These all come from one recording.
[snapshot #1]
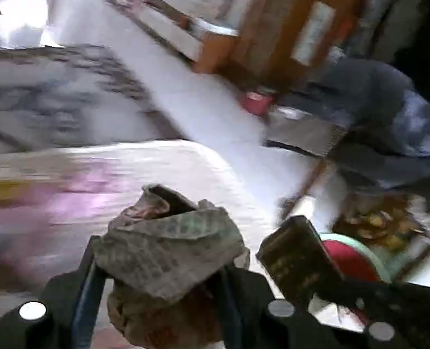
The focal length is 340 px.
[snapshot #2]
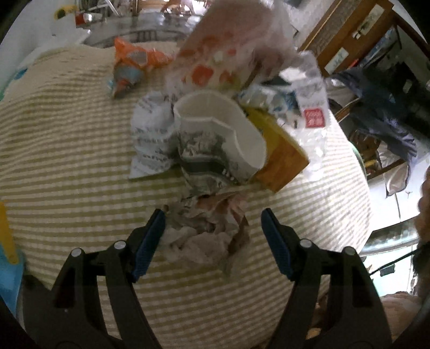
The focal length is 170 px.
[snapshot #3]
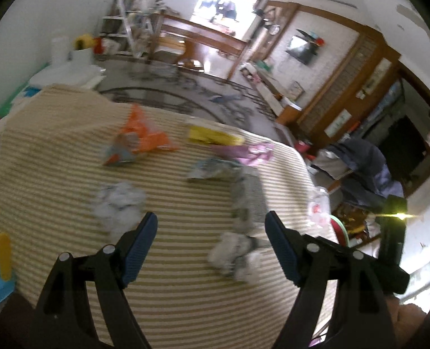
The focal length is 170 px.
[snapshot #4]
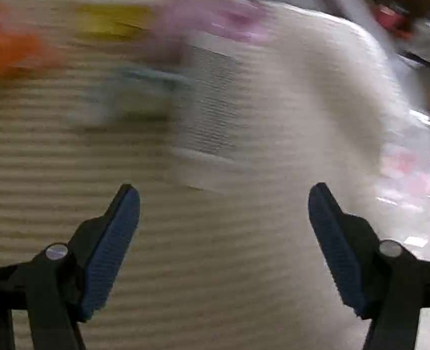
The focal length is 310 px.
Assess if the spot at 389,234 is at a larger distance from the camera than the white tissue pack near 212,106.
Yes
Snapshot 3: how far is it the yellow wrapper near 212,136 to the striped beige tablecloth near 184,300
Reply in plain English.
It's about 1 foot.
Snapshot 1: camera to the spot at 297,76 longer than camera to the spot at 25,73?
Yes
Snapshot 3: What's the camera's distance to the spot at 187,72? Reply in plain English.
Roughly 2 feet from the viewpoint.
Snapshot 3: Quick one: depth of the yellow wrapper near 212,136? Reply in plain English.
Roughly 1 foot.
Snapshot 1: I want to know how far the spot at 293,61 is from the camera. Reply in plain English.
Close to 8 feet.
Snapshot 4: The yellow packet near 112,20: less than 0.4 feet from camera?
No
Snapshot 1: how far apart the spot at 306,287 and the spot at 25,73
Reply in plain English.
Close to 2 feet.
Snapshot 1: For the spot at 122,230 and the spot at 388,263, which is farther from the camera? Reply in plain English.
My answer is the spot at 388,263.
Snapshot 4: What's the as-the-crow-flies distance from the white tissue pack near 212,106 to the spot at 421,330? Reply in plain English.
Looks like 1 foot.
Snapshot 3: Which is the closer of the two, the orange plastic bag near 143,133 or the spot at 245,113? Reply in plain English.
The nearer one is the orange plastic bag near 143,133.
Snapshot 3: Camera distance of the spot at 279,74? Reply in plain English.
Depth: 10 feet.
